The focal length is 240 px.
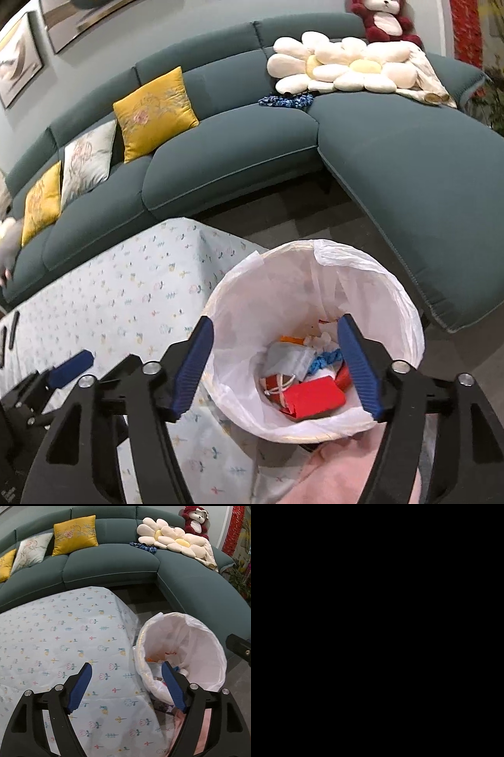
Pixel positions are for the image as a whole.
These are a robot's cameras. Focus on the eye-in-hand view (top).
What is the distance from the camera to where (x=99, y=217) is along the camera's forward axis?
33.38 inches

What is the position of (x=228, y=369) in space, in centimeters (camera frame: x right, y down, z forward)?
(-3.3, 15.1, 28.5)

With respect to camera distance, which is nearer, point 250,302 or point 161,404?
point 161,404

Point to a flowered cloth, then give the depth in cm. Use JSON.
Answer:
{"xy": [126, 299], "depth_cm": 39.8}

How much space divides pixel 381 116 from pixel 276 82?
68.2 centimetres

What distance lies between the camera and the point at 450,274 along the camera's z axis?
1.057 feet

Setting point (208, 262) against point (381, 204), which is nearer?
point (208, 262)

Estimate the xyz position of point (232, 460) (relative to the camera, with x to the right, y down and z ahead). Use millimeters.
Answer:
(-29, 229, 192)

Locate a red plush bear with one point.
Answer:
(384, 21)

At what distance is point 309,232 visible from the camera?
0.955 meters

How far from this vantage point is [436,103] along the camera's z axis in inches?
23.14

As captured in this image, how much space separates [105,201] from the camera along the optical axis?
2.857ft

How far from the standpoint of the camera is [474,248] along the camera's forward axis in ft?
1.017

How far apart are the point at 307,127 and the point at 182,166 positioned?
471 mm

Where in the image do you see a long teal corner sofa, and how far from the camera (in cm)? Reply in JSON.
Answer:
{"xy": [235, 128], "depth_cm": 84.8}

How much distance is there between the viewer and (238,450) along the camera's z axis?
20.7 centimetres

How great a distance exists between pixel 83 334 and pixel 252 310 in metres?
0.355

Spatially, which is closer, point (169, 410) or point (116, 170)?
point (169, 410)

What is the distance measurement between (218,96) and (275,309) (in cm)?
114.6

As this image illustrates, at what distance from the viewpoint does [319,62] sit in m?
0.937
